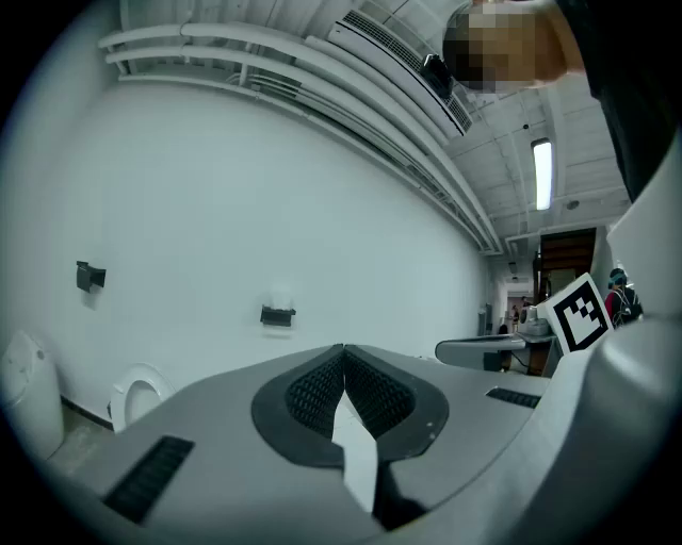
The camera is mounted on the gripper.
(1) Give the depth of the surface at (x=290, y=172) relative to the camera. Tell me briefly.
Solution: 0.951 meters or so.
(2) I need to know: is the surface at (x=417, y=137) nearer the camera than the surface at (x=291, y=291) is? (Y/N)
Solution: N
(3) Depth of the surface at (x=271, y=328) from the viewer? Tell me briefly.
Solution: Roughly 0.827 meters from the viewpoint.
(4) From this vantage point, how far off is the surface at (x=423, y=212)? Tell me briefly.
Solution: Depth: 1.733 meters.
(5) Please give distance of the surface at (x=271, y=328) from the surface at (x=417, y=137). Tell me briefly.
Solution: That's roughly 1.859 meters.
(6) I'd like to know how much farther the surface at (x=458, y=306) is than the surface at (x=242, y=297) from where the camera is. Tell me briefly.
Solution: About 1.329 meters.
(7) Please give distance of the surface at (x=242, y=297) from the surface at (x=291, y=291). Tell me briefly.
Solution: Around 0.273 meters.
